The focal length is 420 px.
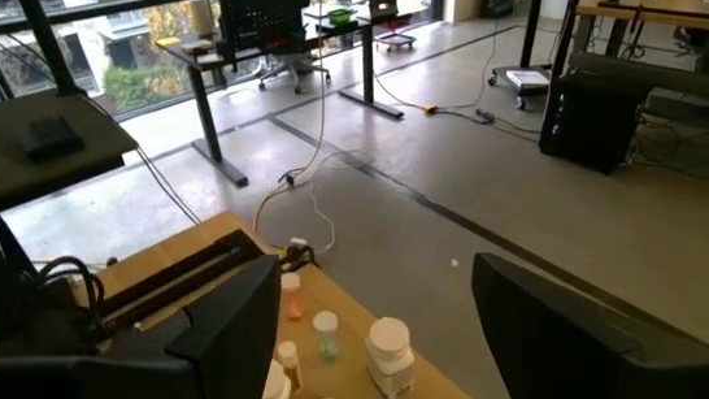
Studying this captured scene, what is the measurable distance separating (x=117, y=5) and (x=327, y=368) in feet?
12.441

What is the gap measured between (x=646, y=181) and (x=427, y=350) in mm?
1798

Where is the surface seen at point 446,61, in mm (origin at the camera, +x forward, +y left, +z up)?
(4368, -944, 1421)

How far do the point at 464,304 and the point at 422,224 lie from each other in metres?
0.565

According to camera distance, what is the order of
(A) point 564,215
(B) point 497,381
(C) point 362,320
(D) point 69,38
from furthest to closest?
(D) point 69,38 → (A) point 564,215 → (B) point 497,381 → (C) point 362,320

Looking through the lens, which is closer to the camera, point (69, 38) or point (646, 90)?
point (646, 90)

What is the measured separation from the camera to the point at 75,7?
3159mm

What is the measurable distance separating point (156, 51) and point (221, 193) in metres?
1.785

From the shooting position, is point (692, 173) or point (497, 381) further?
point (692, 173)

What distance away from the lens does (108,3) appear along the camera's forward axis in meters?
3.259

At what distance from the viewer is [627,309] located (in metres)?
1.751

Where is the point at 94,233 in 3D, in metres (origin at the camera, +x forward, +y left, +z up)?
(2.337, 1.477, -0.192)

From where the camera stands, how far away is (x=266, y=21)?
92.40 inches

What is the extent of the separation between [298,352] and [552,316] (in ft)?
1.531

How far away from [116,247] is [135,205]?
0.381 m

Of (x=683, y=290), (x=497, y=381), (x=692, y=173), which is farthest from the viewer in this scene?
(x=692, y=173)

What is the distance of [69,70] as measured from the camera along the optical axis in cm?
120.2

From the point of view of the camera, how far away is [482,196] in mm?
2466

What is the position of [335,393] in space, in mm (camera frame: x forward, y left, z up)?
(456, 21, -210)

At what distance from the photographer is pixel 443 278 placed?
195.5cm

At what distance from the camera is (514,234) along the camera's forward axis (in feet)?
7.126

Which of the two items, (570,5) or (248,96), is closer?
(570,5)

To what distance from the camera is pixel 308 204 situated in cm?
248.3
